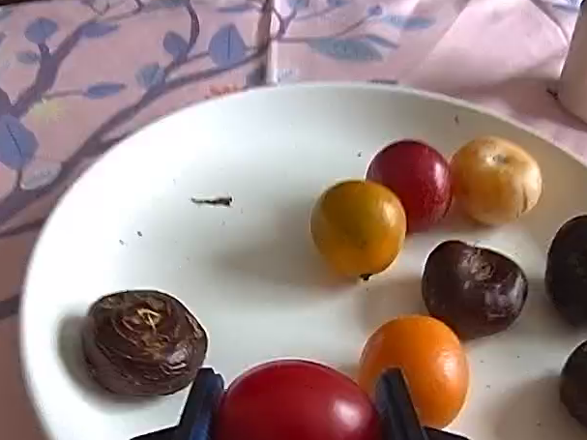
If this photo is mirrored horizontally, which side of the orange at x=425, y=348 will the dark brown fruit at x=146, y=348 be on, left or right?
right
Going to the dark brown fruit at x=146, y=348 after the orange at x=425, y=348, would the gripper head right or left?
left
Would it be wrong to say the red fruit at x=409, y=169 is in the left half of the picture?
yes
